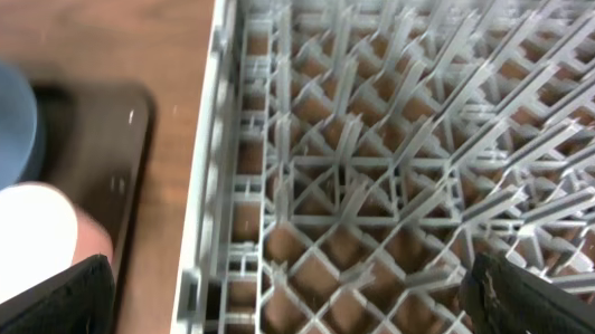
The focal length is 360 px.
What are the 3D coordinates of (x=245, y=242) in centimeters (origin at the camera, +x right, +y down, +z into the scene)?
(-4.5, 6.5, 31.1)

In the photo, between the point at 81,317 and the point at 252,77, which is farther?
the point at 252,77

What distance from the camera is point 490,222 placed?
0.311 metres

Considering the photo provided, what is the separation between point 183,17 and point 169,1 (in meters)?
0.033

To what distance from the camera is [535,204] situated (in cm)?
32.0

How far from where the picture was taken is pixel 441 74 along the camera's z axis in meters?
0.372

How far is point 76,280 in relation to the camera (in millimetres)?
79

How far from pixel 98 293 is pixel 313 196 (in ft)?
0.795

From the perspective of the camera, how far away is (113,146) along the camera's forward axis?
347mm

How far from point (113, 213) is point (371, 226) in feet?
0.752

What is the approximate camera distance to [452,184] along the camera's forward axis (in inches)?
12.85

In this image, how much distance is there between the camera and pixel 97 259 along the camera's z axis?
3.51 inches

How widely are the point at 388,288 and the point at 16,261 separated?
0.872 feet

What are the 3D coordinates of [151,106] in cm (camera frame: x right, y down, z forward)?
(-15.1, -6.3, 36.9)

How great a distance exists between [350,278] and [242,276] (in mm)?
85

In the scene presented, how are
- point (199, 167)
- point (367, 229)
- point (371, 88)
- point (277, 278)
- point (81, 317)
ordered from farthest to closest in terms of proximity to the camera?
point (371, 88)
point (367, 229)
point (277, 278)
point (199, 167)
point (81, 317)

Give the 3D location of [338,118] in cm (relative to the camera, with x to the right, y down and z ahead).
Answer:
(4.0, -4.7, 35.5)

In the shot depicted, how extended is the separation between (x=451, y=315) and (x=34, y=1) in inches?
21.98

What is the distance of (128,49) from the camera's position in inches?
15.61

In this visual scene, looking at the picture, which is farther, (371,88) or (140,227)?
(371,88)

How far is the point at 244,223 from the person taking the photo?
31.8cm

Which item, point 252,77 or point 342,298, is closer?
point 342,298

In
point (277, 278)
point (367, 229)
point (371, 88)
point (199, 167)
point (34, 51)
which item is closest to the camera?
point (199, 167)
